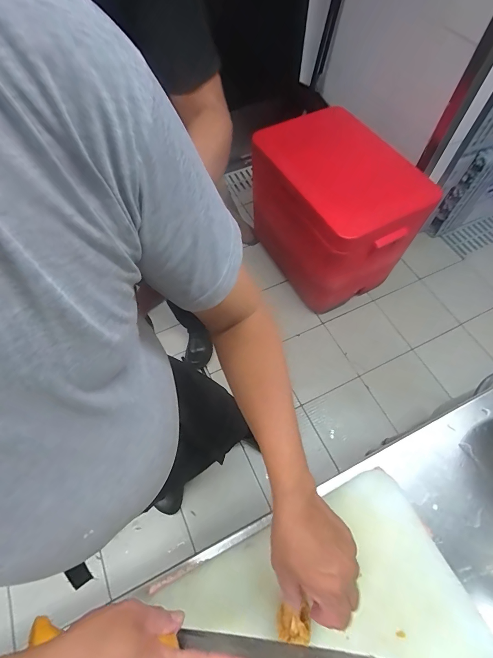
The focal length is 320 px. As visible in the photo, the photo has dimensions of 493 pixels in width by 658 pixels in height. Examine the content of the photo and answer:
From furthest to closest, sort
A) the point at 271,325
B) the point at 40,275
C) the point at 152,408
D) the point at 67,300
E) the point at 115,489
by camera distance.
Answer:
the point at 271,325
the point at 152,408
the point at 115,489
the point at 67,300
the point at 40,275

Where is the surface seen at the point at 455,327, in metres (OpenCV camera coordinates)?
(1.128, -0.008, 1.734)

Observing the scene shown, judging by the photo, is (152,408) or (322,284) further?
(322,284)

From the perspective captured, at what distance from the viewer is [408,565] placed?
0.43 m

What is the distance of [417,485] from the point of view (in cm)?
50.5

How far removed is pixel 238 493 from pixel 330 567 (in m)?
1.01

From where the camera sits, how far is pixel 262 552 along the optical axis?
17.25 inches

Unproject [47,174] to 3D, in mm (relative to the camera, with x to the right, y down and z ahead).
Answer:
(-106, -82, 171)

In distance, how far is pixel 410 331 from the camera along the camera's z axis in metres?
1.68

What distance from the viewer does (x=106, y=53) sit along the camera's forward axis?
0.18m

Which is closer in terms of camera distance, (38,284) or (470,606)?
(38,284)

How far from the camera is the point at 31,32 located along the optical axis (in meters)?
0.15

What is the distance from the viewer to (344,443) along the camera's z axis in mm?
1363

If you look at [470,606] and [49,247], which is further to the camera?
[470,606]

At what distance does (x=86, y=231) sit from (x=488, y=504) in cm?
64.1

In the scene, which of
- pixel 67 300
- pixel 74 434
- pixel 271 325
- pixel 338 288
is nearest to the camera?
pixel 67 300

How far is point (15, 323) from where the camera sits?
179 millimetres

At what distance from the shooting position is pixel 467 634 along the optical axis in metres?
0.39

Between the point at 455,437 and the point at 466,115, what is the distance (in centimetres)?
158.8

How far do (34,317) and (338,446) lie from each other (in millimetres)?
1371

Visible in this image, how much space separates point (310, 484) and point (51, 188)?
1.147 ft

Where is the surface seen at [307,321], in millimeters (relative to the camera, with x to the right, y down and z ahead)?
(317, -39, 1659)

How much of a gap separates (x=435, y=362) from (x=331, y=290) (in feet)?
2.17
